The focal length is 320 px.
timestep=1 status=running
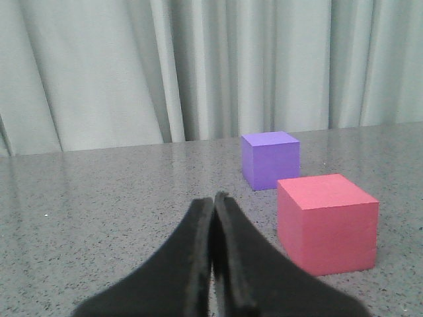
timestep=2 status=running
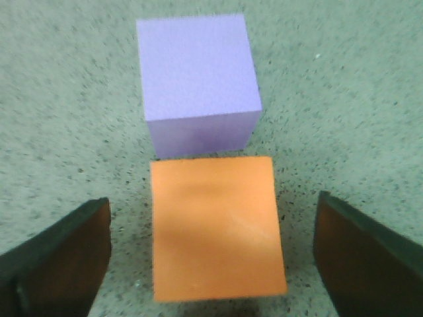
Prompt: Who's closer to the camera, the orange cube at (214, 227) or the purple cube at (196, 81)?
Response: The closer one is the orange cube.

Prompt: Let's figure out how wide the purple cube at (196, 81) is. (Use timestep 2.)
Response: It measures about 6.0cm.

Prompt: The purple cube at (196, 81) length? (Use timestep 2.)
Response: 8.5cm or so.

